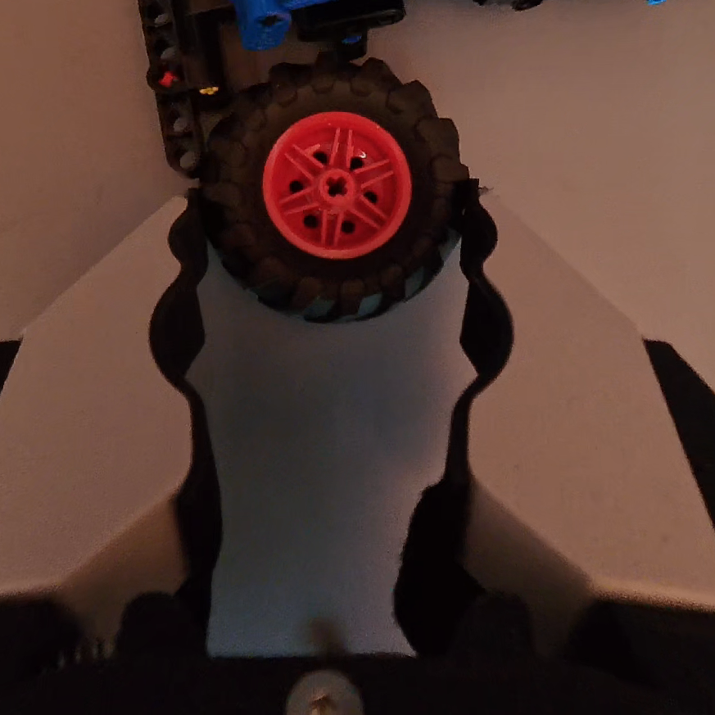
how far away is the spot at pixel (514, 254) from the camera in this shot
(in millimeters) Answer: ~109 mm
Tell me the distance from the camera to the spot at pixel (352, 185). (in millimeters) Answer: ~130 mm
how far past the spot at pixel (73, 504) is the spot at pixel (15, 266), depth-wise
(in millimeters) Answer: ~76 mm
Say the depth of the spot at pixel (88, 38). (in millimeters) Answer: ~143 mm
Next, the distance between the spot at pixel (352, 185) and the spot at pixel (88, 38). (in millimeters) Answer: ~75 mm
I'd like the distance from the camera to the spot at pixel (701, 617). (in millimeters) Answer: ~66 mm
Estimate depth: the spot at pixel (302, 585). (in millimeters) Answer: ~159 mm
